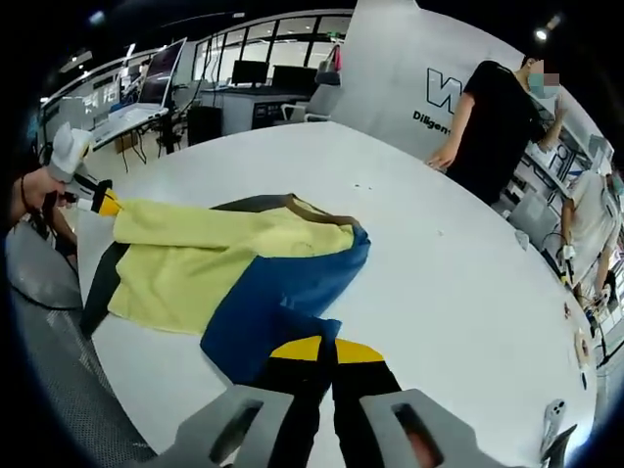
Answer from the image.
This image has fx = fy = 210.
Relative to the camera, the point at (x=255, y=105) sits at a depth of 1778 millimetres.
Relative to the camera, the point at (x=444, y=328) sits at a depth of 233 millimetres.
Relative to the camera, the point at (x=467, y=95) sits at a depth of 629 millimetres.
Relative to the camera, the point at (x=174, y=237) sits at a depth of 244 millimetres.
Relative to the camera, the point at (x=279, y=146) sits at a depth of 592 millimetres.
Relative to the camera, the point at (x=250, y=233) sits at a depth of 260 millimetres.
